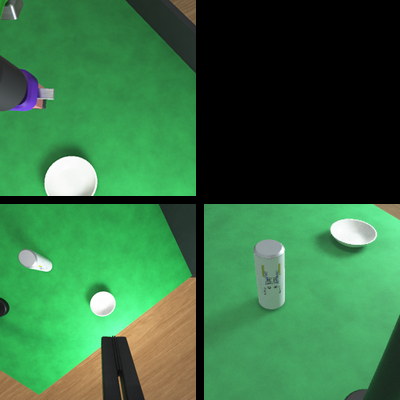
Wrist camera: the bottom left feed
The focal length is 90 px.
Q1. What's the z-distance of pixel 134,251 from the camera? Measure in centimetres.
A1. Looks like 43.5 cm.

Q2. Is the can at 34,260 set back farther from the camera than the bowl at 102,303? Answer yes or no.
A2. No.

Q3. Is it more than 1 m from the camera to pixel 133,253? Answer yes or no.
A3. No.

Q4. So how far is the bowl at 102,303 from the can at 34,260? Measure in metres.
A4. Looks like 0.315 m.

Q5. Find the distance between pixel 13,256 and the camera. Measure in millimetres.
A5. 387 mm.

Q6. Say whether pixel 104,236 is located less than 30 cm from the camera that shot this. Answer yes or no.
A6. No.

